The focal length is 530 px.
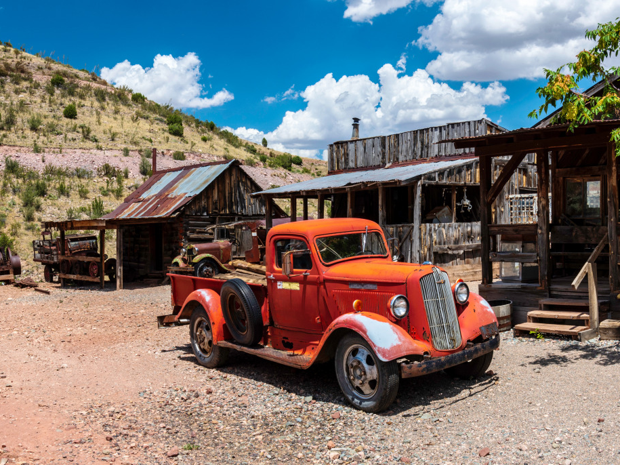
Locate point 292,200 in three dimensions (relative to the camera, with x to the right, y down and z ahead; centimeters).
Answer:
(-69, -126, 2073)

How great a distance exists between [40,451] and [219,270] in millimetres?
13802

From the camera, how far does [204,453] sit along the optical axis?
5.11 m

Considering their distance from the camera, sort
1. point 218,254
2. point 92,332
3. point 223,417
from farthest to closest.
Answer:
point 218,254
point 92,332
point 223,417

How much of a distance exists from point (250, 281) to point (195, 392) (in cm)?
192

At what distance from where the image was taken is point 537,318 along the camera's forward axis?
947 centimetres

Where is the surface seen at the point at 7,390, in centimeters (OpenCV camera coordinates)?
(-404, 211, 713)

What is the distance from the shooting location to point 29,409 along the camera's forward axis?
6.34 m

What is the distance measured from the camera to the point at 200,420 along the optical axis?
5.99m

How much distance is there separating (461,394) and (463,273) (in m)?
11.5

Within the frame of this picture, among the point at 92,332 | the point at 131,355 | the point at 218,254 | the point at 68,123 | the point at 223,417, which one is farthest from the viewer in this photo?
the point at 68,123

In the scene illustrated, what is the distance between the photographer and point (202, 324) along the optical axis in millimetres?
8472

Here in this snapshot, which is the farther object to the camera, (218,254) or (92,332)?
(218,254)

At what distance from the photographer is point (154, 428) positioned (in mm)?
5761

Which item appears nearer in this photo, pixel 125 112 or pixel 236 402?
pixel 236 402

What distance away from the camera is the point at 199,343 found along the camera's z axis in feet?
27.9

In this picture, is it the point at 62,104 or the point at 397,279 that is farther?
the point at 62,104

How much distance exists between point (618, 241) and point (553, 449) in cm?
620

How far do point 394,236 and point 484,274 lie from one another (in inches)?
233

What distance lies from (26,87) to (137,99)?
34.1 feet

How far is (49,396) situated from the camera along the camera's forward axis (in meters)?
6.86

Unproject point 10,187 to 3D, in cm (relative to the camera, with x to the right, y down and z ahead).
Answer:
(-1789, -269, 3185)

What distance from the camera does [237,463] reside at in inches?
193
